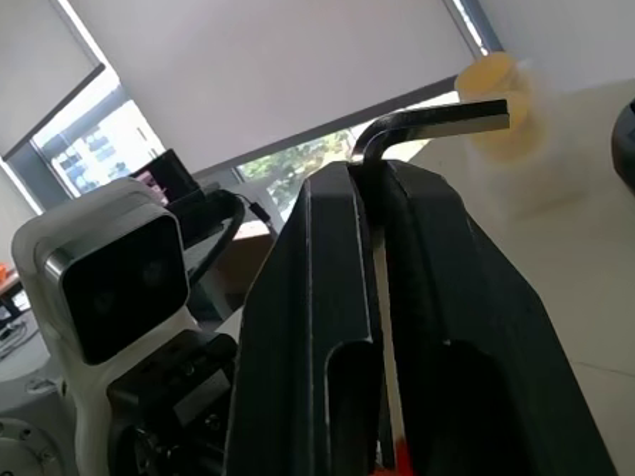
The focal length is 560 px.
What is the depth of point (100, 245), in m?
0.168
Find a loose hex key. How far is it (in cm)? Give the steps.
Pixel: (430, 124)
Endpoints: (356, 144), (508, 106)
Apparent size = √((508 - 356)² + (144 - 106)²) = 157 px
True size ≈ 2.8 cm
Distance from the camera = focal length · true size / apparent size = 560 · 2.8 / 157 = 10.0 cm
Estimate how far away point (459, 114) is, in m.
0.099
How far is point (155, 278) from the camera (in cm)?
18.8
